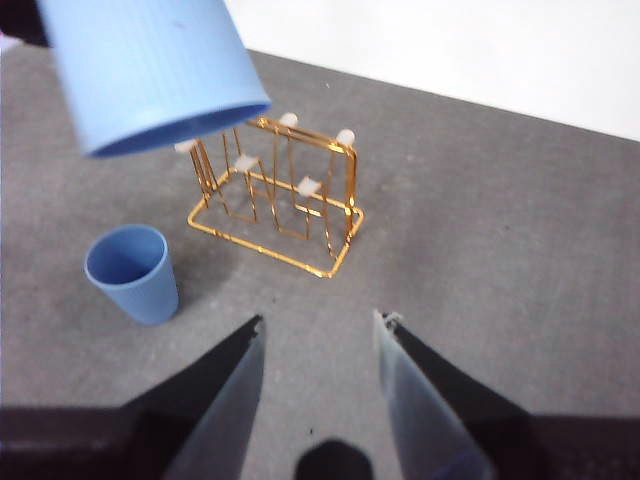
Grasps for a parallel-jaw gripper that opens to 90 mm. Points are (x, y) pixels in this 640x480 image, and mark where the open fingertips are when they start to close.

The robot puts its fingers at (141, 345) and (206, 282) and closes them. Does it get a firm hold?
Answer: No

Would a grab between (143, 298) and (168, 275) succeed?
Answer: No

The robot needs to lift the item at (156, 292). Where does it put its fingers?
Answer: [[93, 291], [173, 250]]

